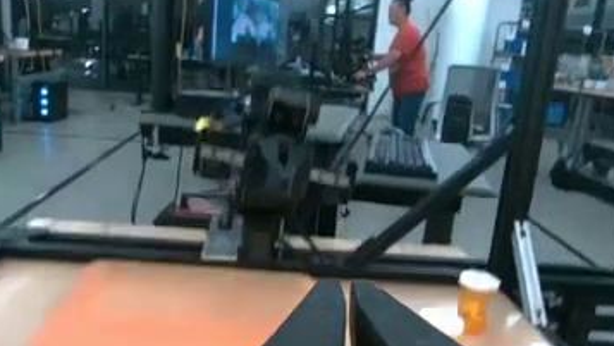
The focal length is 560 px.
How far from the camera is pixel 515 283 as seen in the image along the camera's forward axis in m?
0.797

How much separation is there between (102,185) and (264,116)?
149.13 inches

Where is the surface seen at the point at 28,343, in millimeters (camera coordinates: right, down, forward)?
(-292, 178, 563)

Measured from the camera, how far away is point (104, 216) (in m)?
3.436

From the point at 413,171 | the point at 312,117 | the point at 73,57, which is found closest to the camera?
the point at 312,117

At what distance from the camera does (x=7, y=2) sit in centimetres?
533.8

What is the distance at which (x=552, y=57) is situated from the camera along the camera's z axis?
0.771 metres

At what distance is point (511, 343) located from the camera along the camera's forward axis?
0.664 m

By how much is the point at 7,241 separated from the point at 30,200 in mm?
3290

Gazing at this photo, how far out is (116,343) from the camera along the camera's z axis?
22.86 inches

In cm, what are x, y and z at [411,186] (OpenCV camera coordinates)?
(21.6, 3.0, 115.8)

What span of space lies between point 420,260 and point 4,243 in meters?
0.616

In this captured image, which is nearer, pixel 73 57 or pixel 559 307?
pixel 559 307

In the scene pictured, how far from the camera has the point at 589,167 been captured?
3.389ft

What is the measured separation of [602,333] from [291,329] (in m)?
0.933

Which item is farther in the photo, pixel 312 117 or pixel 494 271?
pixel 494 271

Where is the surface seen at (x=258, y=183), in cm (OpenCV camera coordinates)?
(-5.3, 1.2, 60.8)

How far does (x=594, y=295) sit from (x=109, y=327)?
2.288 ft

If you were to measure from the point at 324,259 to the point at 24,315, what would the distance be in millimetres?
403

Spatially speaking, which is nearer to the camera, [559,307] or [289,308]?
[289,308]

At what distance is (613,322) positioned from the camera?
846 millimetres

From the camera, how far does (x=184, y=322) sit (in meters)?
0.632

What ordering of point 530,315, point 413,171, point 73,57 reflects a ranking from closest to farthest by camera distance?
point 530,315 < point 413,171 < point 73,57
